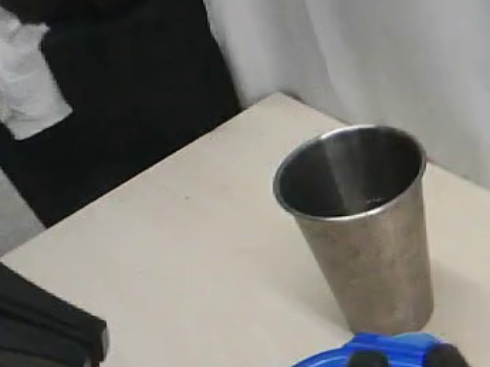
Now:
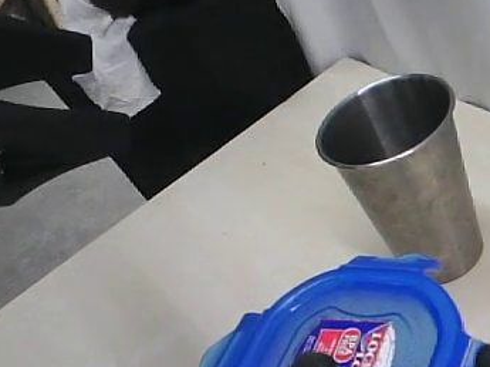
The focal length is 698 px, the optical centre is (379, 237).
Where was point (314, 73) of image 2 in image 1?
[242, 105]
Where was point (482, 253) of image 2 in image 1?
[433, 312]
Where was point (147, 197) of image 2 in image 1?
[44, 222]
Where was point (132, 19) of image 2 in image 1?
[45, 27]
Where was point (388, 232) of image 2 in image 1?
[341, 288]
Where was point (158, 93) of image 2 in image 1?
[69, 110]
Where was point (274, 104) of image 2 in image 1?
[197, 133]
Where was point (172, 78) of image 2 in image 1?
[86, 96]
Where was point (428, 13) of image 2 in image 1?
[379, 59]
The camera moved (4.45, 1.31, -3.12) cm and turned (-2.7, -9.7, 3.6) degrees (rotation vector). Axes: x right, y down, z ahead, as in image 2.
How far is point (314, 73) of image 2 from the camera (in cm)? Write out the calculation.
Match in image 1: (242, 105)
Lens distortion: small
Without the rotation = (242, 105) rotated by (2.7, 9.7, -3.6) degrees = (352, 79)
Shift in x = 352 - 314 = 38 px
Pixels from centre = 352 - 379 = -27 px
Depth = (focal length * move right - pixels from centre * move ahead) / shift = (698 * 4.45 - (-27) * (-3.12)) / 38 = (3106.1 - 84.24) / 38 = 3021.86 / 38 = 79.5 cm
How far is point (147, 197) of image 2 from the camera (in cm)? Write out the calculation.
Match in image 1: (44, 222)
Lens distortion: small
Without the rotation = (44, 222) rotated by (2.7, 9.7, -3.6) degrees = (178, 207)
Shift in x = 178 - 147 = 31 px
Pixels from centre = 178 - 379 = -201 px
Depth = (focal length * move right - pixels from centre * move ahead) / shift = (698 * 4.45 - (-201) * (-3.12)) / 31 = (3106.1 - 627.12) / 31 = 2478.98 / 31 = 80.0 cm
